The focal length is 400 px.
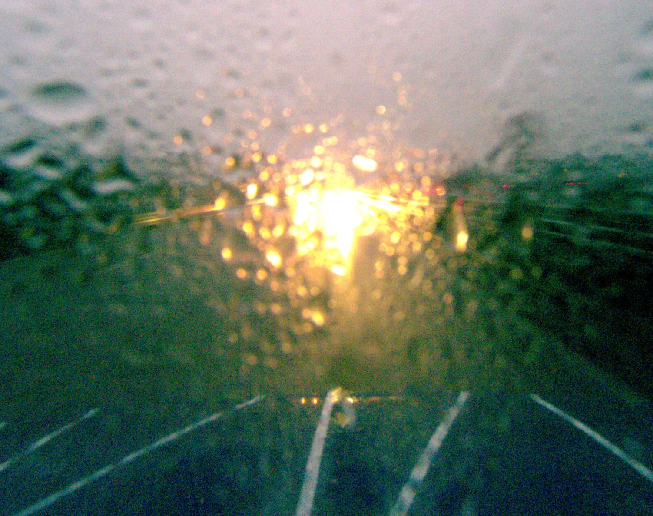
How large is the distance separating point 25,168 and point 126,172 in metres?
5.91

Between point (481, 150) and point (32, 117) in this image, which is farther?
point (32, 117)

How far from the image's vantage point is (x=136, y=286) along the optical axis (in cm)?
747

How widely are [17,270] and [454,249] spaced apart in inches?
407

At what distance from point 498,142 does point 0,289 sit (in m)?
9.97

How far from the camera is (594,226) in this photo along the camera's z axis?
21.5 feet

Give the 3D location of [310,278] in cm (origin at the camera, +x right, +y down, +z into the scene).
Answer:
(-29, 35, 745)

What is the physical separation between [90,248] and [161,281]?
6997 millimetres

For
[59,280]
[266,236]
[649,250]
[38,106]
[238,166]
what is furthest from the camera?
[238,166]

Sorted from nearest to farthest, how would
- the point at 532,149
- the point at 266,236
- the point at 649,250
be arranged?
the point at 649,250
the point at 532,149
the point at 266,236

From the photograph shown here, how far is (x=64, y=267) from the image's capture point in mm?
9682

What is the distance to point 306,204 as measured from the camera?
4567cm

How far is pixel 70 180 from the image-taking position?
62.2 feet

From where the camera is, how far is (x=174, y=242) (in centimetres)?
1376

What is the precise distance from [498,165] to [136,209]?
19.0 meters

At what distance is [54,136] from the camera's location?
74.9ft

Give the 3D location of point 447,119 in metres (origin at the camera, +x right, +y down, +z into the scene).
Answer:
(2.55, -2.89, 7.90)

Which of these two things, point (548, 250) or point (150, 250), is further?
point (150, 250)

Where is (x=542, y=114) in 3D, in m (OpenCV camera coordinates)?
(4.18, -2.74, 7.20)

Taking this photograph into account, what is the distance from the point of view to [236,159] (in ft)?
217

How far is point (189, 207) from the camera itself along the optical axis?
93.0ft

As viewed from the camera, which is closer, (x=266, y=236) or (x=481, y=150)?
(x=481, y=150)

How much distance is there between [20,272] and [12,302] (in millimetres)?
3386
